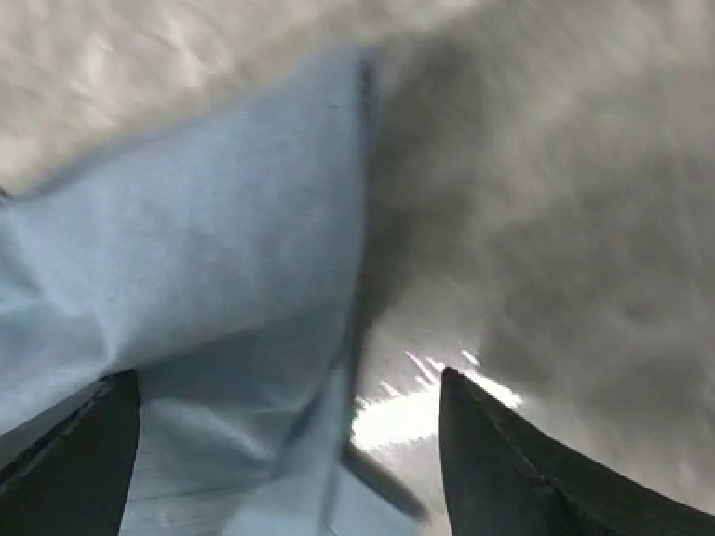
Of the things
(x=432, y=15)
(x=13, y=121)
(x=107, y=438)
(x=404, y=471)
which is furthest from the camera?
(x=13, y=121)

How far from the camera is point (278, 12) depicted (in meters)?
0.157

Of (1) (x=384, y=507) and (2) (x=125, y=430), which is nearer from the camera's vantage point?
(2) (x=125, y=430)

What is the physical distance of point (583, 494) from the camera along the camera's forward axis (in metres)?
0.085

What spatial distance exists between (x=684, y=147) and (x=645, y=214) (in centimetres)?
1.3

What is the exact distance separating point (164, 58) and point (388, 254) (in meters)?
0.070

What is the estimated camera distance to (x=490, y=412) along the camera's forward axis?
0.118 metres

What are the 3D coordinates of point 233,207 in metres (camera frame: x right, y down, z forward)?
(-0.026, -0.013, 0.154)

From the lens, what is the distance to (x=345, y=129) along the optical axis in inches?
5.88

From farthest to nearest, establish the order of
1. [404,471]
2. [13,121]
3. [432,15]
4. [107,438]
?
[13,121], [404,471], [432,15], [107,438]

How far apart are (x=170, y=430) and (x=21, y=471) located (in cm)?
8.2

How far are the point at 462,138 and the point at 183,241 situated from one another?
2.46 inches

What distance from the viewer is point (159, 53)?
172 millimetres

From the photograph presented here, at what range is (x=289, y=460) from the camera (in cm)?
18.3

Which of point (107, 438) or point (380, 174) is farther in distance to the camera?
point (380, 174)

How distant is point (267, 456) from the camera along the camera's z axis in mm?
179

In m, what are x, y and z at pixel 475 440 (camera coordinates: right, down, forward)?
(0.018, 0.027, 0.115)

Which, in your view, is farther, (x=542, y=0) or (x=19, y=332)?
(x=19, y=332)

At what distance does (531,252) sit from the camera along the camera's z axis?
14.9cm

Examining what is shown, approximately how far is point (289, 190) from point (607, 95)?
6.3 cm

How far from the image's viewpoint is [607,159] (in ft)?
0.455

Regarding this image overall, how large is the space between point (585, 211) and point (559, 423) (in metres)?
0.045

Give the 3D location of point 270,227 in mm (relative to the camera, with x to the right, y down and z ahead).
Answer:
(-18, -8, 154)
